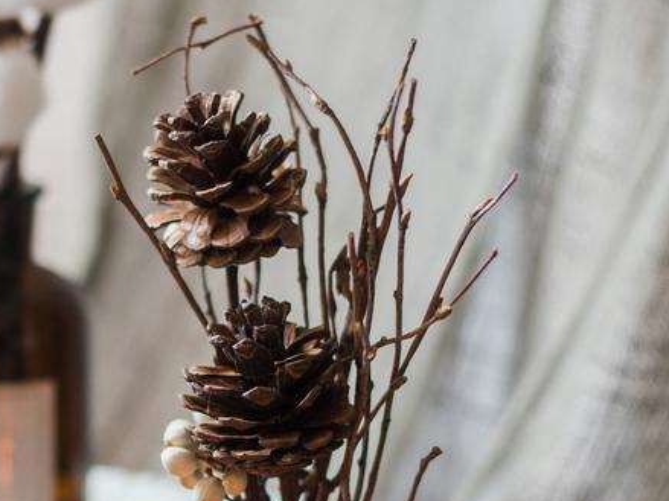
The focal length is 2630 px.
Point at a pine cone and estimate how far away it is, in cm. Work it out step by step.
Position in the image: (268, 393)
Opposite edges: (265, 297), (272, 474)
Size in pixels = √((272 - 265)² + (474 - 297)²) = 177 px
True size ≈ 5.1 cm
Distance = focal length · true size / size in pixels = 2630 · 5.1 / 177 = 75.8 cm
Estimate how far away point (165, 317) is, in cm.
122.5
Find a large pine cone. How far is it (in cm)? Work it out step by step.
Position in the image: (223, 183)
Opposite edges: (186, 99), (255, 261)
Size in pixels = √((255 - 186)² + (261 - 99)²) = 176 px
True size ≈ 5.0 cm
Distance = focal length · true size / size in pixels = 2630 · 5.0 / 176 = 74.7 cm
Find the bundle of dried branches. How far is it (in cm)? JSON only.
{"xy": [276, 363], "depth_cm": 75.2}
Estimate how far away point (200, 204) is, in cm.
75.7
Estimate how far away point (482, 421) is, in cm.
111.3
